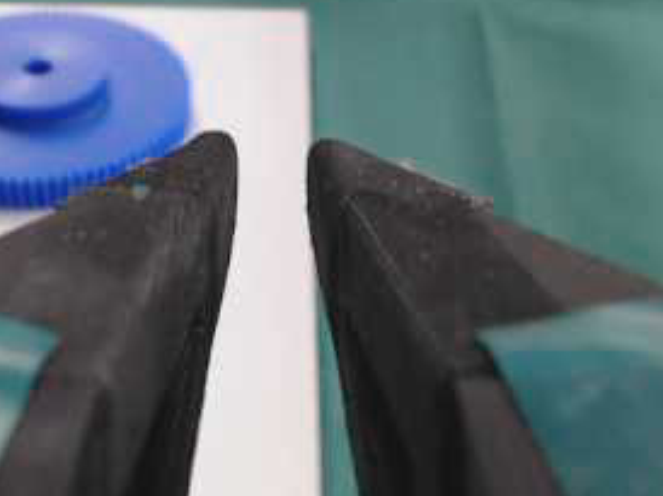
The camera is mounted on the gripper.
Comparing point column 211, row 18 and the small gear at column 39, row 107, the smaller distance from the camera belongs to the small gear at column 39, row 107.
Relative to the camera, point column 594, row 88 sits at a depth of 62.9 centimeters.
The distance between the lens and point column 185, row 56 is 62.8 centimeters.
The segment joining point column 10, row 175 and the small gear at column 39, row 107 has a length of 3.2 centimeters.
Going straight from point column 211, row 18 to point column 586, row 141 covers 17.1 centimeters.
